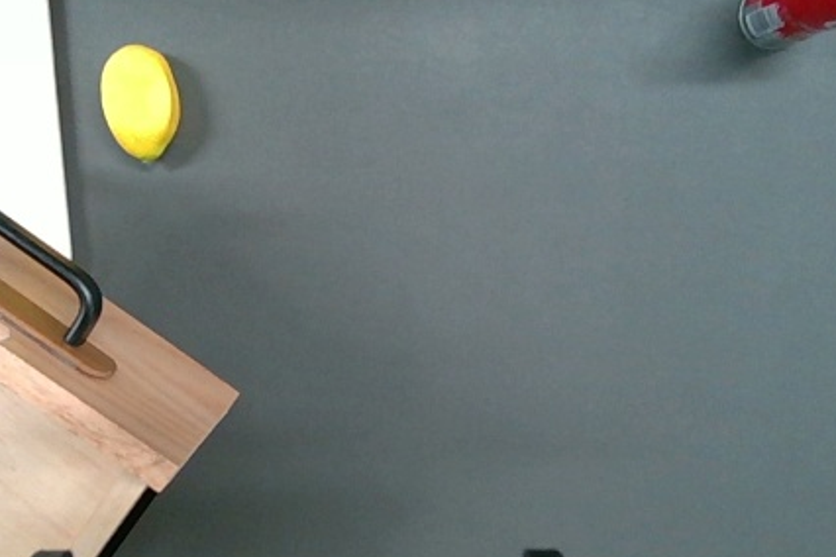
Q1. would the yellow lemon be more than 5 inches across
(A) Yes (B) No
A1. B

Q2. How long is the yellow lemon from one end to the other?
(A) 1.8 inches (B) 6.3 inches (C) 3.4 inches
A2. C

